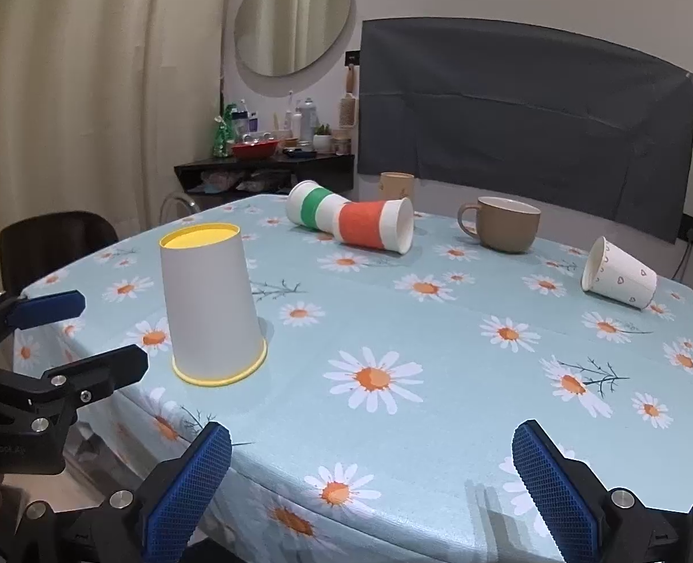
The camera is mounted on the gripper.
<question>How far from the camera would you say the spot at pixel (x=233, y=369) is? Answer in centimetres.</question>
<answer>21.4 cm</answer>
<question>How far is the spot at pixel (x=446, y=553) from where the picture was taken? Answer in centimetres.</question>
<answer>11.7 cm</answer>
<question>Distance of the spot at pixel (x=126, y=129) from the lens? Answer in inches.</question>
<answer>40.0 in</answer>
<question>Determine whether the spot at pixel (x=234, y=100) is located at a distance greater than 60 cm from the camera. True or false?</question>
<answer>true</answer>
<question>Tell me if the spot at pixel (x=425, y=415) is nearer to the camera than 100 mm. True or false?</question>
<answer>false</answer>
